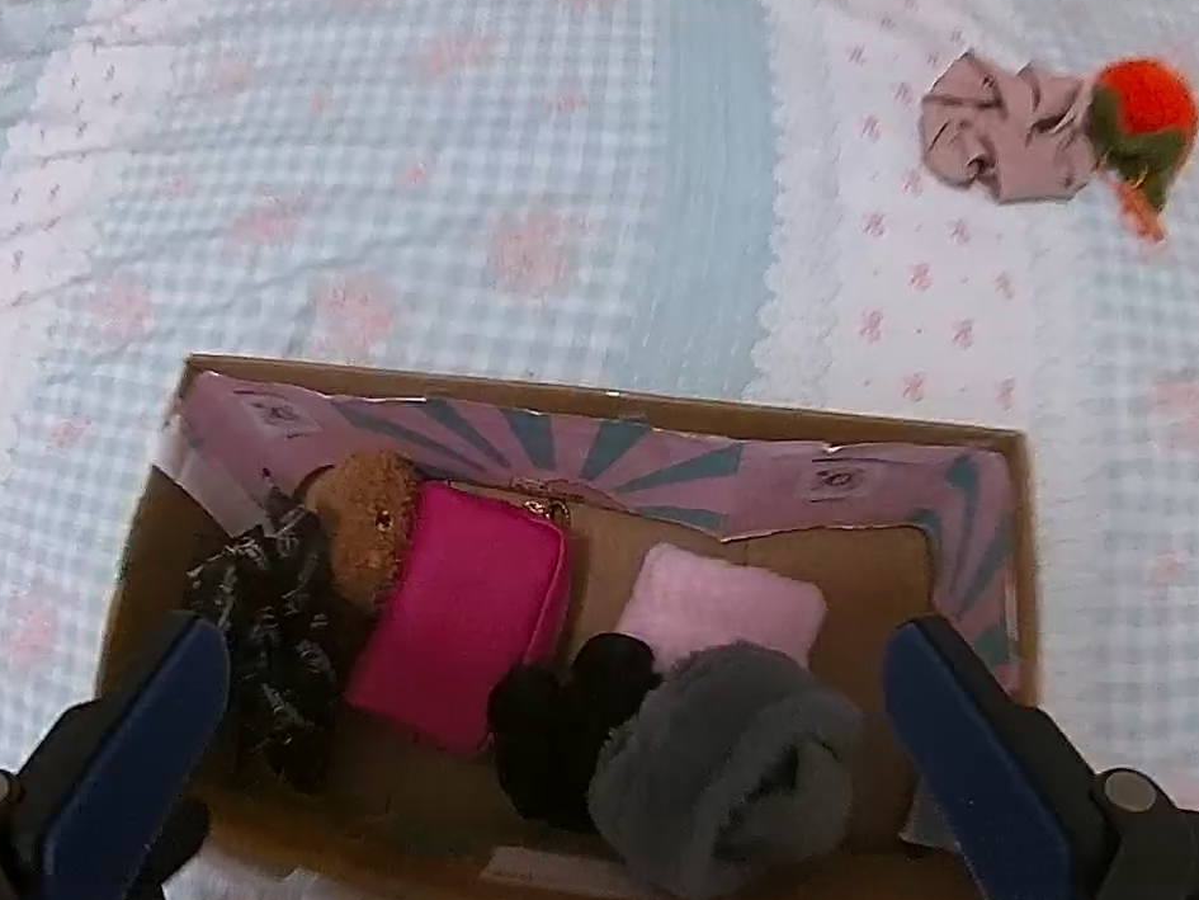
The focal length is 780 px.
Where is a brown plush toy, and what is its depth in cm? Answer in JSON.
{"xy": [368, 499], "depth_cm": 30.4}
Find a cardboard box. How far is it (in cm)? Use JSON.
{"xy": [897, 517], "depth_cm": 28.9}
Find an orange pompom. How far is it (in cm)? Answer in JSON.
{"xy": [1151, 93], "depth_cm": 31.4}
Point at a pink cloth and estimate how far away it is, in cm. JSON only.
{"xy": [692, 602], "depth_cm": 28.7}
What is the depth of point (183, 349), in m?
0.395
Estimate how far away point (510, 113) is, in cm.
42.4
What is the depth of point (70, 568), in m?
0.353
